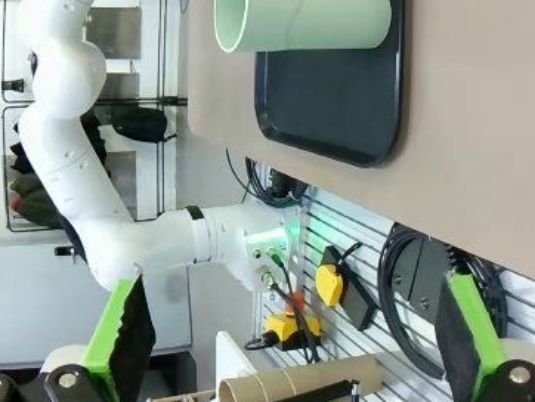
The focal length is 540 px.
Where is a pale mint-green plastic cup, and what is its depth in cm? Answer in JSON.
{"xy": [272, 8], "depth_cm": 44.8}
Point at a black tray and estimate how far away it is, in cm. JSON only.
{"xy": [325, 102], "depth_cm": 63.8}
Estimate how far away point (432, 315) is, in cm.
66.8
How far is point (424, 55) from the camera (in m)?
0.475
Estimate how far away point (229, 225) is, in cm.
100.4
